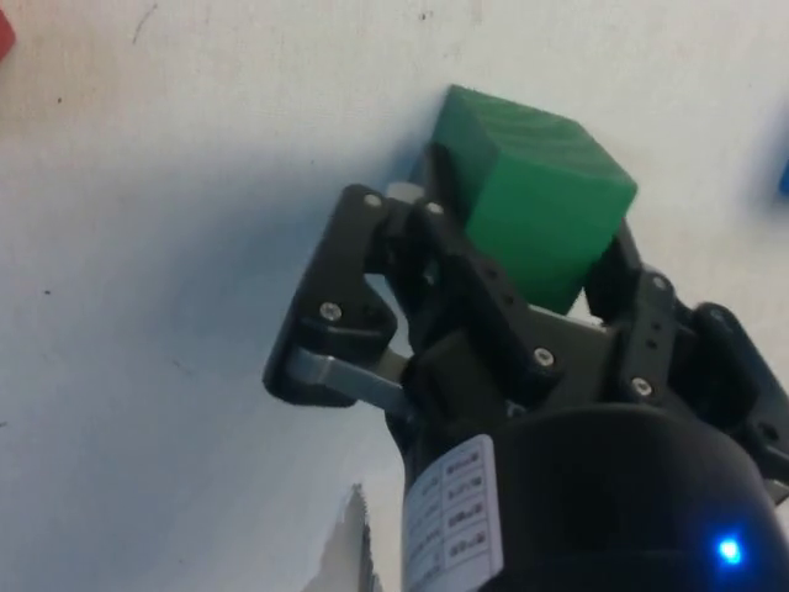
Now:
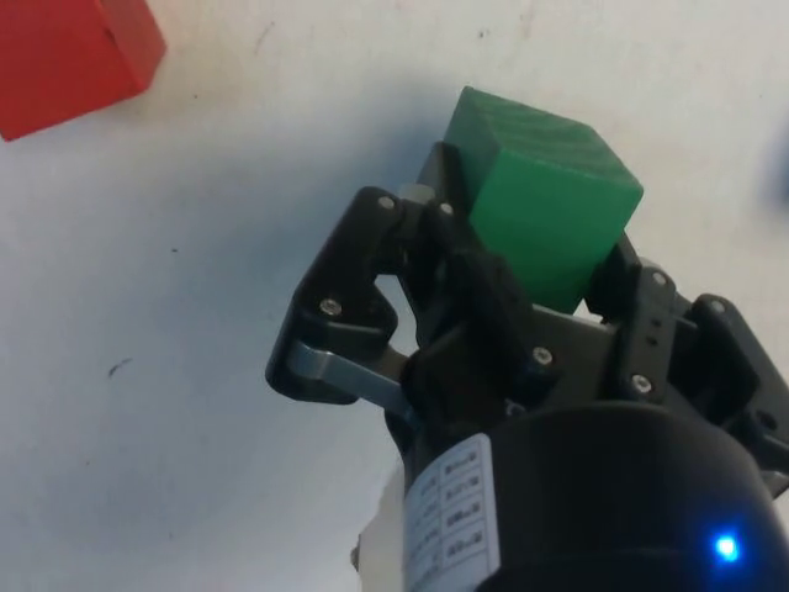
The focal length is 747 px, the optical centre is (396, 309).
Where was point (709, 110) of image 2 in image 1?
[690, 103]
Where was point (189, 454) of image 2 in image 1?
[91, 521]
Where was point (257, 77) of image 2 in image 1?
[139, 73]
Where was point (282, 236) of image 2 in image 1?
[188, 266]
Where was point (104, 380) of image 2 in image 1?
out of view
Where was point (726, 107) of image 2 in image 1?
[710, 100]
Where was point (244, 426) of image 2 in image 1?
[156, 485]
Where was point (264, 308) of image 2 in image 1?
[171, 352]
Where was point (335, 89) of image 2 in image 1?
[243, 87]
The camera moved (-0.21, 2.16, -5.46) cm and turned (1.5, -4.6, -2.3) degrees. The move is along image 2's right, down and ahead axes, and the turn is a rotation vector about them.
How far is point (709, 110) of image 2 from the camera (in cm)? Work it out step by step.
Same point in image 1: (690, 103)
Lens distortion: small
Corrected for the turn = (690, 103) rotated by (-1.5, 4.6, 2.3) degrees = (767, 130)
Disparity in x = 767 − 709 = 58 px
Pixels from centre = 767 − 396 = 371 px
Depth = (focal length × move right − pixels from centre × move ahead) / disparity = (747 × (-0.21) − 371 × (-5.46)) / 58 = (-156.87 − (-2025.66)) / 58 = 1868.79 / 58 = 32.2 cm
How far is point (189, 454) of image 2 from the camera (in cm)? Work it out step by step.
Same point in image 1: (91, 521)
Lens distortion: small
Corrected for the turn = (91, 521) rotated by (-1.5, 4.6, 2.3) degrees = (149, 525)
Disparity in y = 525 − 454 = 71 px
Pixels from centre = 525 − 309 = 216 px
Depth = (focal length × move down − pixels from centre × move ahead) / disparity = (747 × 2.16 − 216 × (-5.46)) / 71 = (1613.52 − (-1179.36)) / 71 = 2792.88 / 71 = 39.3 cm
